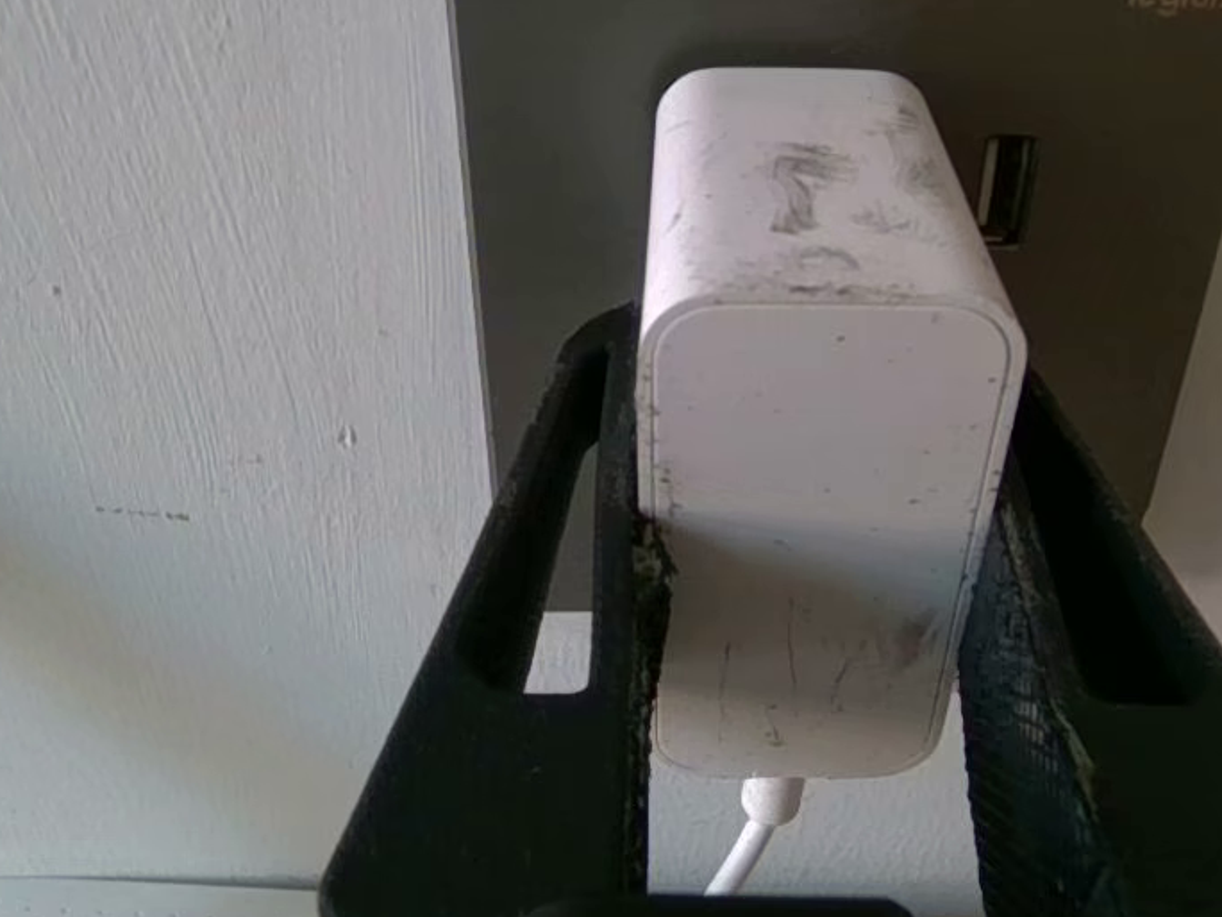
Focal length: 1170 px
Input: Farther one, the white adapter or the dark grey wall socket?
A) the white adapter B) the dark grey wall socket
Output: B)
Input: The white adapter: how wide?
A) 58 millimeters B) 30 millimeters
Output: B)
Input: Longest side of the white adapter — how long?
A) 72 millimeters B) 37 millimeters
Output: A)
